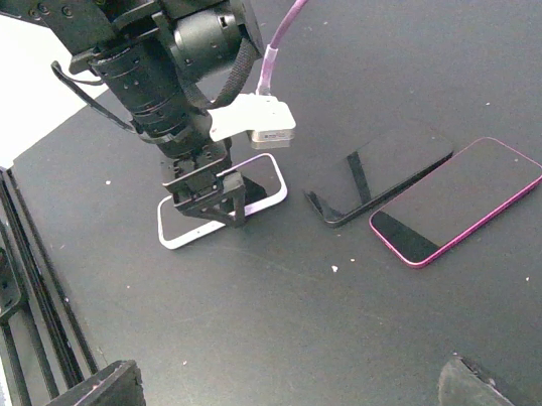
### Check whether the pink-rimmed phone seen at (476, 185) sits less than 800 millimeters away from the jaw tips. (yes/no)
Yes

### How far is it, along the gripper's heading, from the fingertips to the dark phone seen at (392, 161)? Reply in plain English.
The gripper's remaining advance to be level with the dark phone seen at (392, 161) is 327 millimeters.

### The pink-cased phone seen at (439, 249) left of the gripper? (yes/no)
No

### My fingers vs the dark phone seen at (392, 161): how far apart, left to right? Reply in plain English.
The lateral move that lines the hand up with the dark phone seen at (392, 161) is 105 millimeters right.

### Along the gripper's pointing direction, would the pink-cased phone seen at (439, 249) lie beyond a 100 millimeters advance? (yes/no)
Yes

